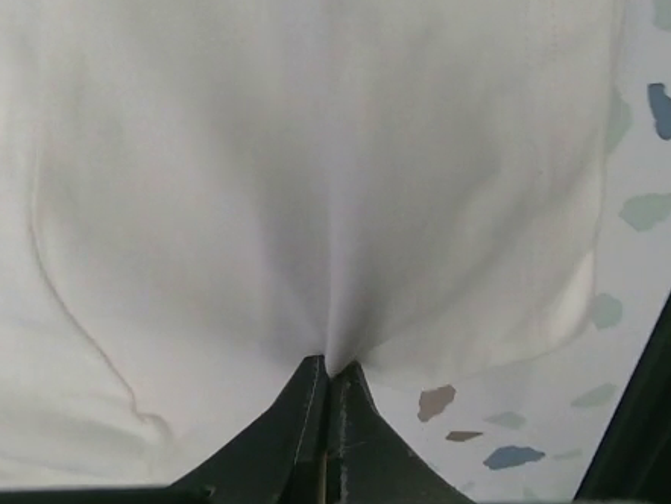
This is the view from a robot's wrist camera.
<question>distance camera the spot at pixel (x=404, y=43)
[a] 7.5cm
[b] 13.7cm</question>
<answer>b</answer>
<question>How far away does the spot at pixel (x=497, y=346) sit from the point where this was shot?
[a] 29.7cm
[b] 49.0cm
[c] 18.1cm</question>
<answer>c</answer>
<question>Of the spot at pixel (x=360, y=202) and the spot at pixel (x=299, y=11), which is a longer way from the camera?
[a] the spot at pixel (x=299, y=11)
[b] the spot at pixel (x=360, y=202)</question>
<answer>b</answer>
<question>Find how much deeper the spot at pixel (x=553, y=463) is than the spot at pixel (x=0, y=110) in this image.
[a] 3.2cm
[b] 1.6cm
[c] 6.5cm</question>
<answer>c</answer>
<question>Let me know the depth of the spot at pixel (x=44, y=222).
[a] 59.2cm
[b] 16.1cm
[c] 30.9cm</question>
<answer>b</answer>
